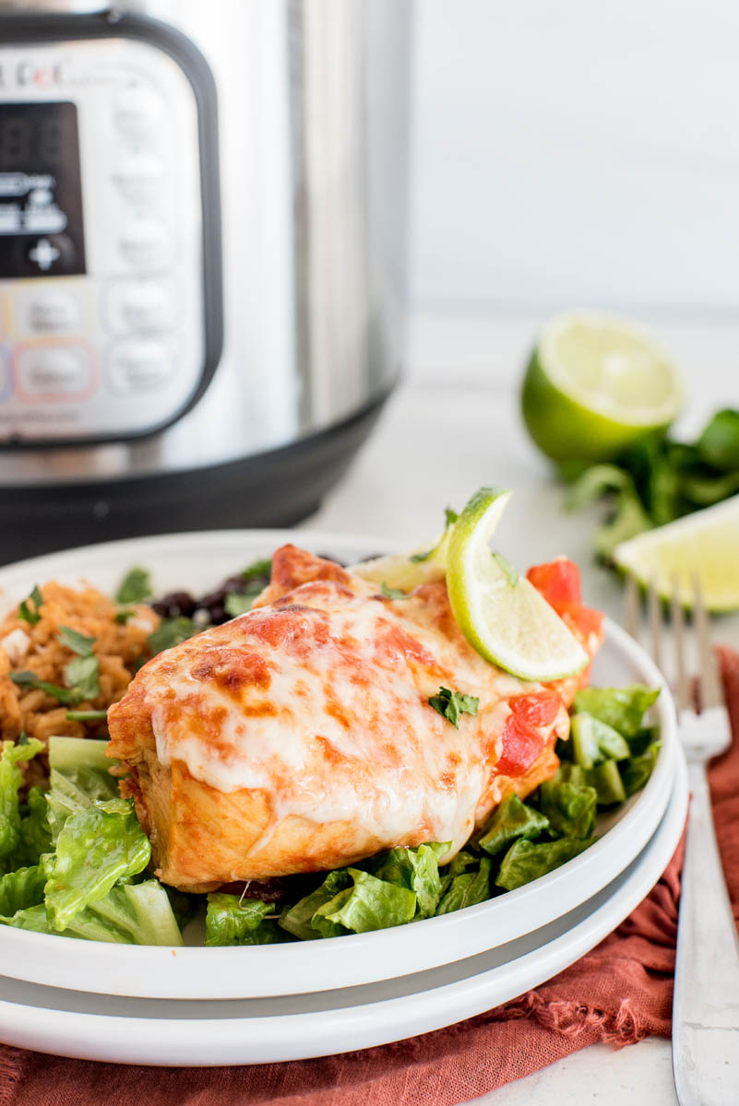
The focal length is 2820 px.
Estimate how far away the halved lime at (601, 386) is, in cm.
110.0
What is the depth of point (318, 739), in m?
0.776
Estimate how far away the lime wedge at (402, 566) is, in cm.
82.8
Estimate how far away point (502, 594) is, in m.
0.806
